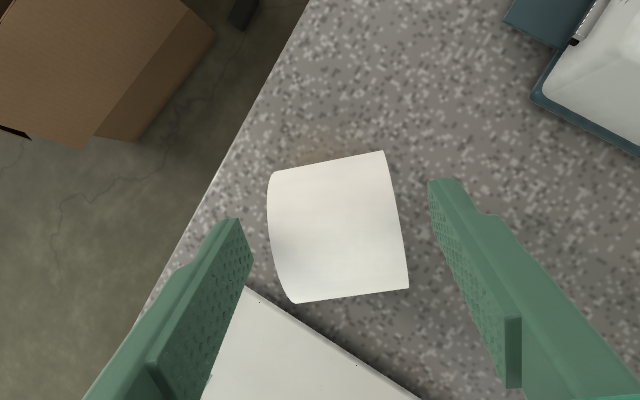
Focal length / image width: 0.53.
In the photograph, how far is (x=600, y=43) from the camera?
0.133 m

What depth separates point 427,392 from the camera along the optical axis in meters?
0.207

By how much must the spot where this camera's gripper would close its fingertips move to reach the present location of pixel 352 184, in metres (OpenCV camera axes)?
(0.008, -0.014, 0.002)

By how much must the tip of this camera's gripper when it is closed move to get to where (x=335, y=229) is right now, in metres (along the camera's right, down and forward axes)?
(0.000, 0.005, -0.002)

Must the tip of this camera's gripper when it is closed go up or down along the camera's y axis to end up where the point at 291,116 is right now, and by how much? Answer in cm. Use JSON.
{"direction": "up", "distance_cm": 5.8}

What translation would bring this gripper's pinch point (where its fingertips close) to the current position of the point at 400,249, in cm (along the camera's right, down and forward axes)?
(2.6, 1.3, -0.5)

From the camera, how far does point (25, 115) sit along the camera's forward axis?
2.272 ft

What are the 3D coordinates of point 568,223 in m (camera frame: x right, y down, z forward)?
(0.136, 0.013, 0.192)

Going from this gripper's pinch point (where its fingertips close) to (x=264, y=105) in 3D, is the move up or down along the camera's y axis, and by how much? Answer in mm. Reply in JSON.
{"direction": "up", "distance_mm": 65}

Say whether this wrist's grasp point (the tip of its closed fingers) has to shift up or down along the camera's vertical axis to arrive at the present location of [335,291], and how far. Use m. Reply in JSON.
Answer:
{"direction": "down", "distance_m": 0.034}

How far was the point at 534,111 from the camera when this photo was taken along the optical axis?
0.193 meters

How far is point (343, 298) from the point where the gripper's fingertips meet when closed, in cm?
8.5

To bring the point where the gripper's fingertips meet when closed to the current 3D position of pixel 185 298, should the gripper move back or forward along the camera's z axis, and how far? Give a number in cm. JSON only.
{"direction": "back", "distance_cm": 4.7}

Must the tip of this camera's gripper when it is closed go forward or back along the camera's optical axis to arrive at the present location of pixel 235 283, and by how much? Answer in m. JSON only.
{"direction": "back", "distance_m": 0.019}

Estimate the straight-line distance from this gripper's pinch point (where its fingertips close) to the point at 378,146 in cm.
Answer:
7.6

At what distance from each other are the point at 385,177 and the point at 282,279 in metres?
0.062

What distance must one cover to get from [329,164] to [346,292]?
0.193 feet

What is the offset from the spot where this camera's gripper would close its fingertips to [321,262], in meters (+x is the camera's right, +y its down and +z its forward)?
(-0.005, 0.019, 0.000)

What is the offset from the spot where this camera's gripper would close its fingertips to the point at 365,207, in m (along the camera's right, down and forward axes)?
(0.012, -0.004, -0.003)

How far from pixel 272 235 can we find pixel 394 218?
5.1cm
